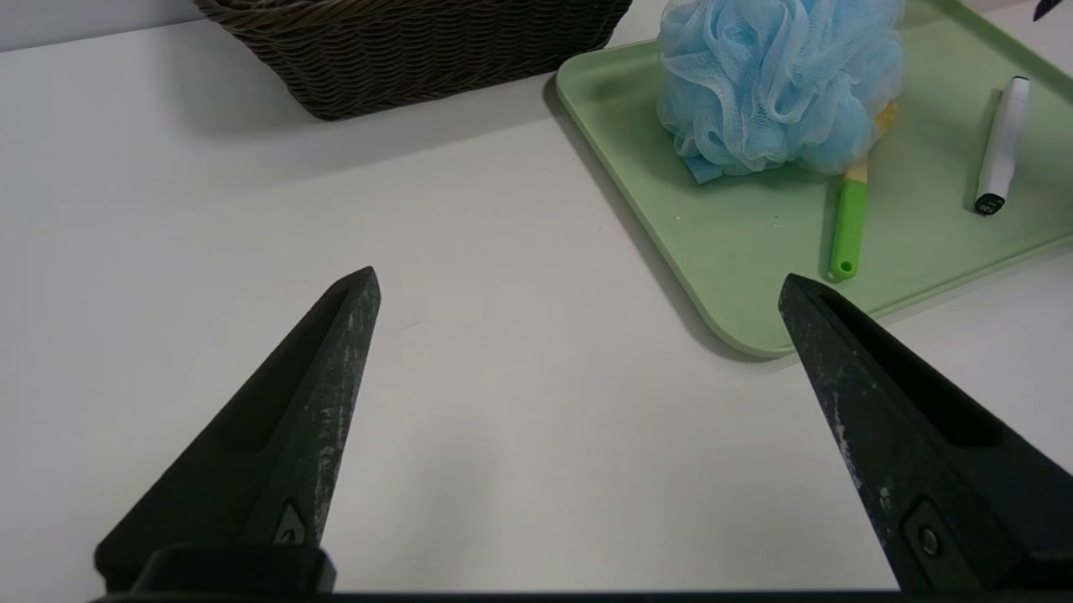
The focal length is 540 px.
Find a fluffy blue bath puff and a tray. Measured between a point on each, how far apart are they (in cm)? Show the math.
Fluffy blue bath puff: at (784, 68), depth ≈ 28.2 cm
Tray: at (739, 229), depth ≈ 32.9 cm
Gap across the image ≈ 7.9 cm
Depth gap = 32.9 - 28.2 = 4.7 cm
Straight-line distance = √(gap across the image² + depth gap²) = √(7.9² + 4.7²) = 9.2 cm
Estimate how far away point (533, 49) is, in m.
0.383
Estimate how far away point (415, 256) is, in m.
0.314
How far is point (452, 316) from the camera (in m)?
0.293
